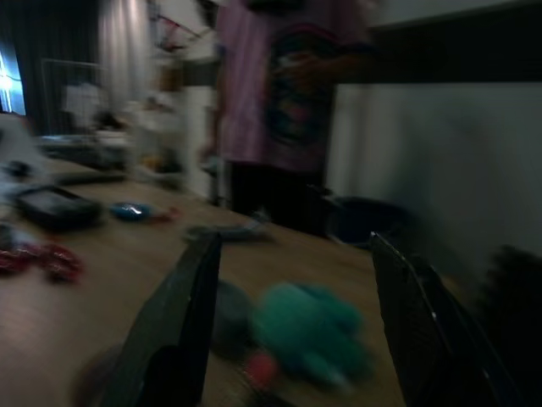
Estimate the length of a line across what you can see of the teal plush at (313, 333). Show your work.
Physical span ≈ 8.7 cm
Opposite edges: (301, 374), (327, 290)
Span in the image = √((327 − 301)² + (374 − 290)²) = 88 px
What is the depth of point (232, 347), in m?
0.313
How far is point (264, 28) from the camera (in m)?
1.055
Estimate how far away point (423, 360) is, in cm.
7.5
